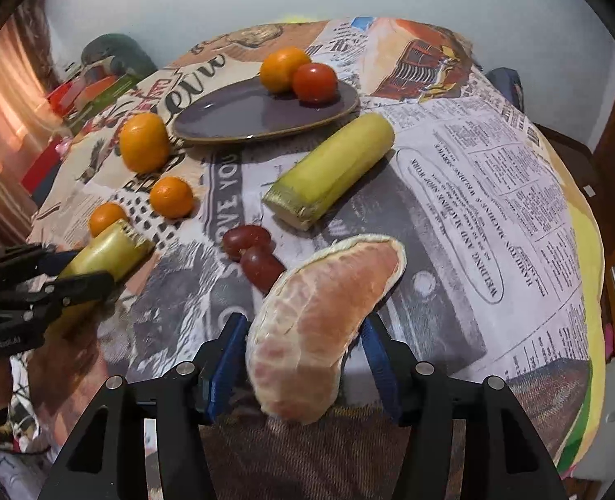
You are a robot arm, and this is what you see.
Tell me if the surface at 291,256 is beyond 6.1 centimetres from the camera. Yes
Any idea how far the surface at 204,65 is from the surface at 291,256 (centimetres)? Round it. 42 centimetres
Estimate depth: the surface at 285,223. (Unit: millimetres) 156 millimetres
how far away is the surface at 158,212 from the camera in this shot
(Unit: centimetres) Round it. 16 centimetres
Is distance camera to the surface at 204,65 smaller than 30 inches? Yes
